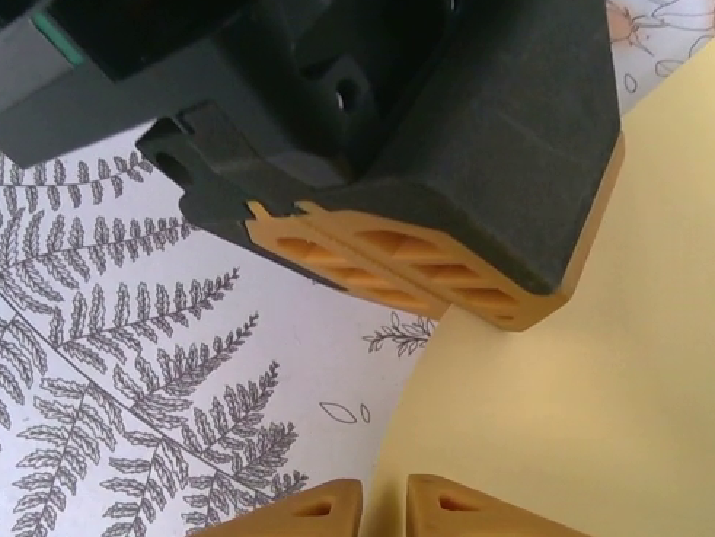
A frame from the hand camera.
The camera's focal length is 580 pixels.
**Question:** What's the range from the camera to the surface at x=506, y=355? Measure in cm. Answer in JSON.
**Answer:** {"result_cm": 13.1}

**Question:** How far does the camera sit from the surface at x=374, y=332? Measure in cm. Answer in JSON.
**Answer:** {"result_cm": 14.0}

**Question:** The surface at x=226, y=146 is how far from the camera? Measure in cm. Answer in JSON.
**Answer:** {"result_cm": 6.3}

**Question:** What distance separates the surface at x=168, y=482 from the camera? Measure in cm. Answer in JSON.
**Answer:** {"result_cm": 12.8}

**Question:** i need the depth for the surface at x=213, y=428
Measure in cm. Answer in JSON.
**Answer:** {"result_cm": 13.2}

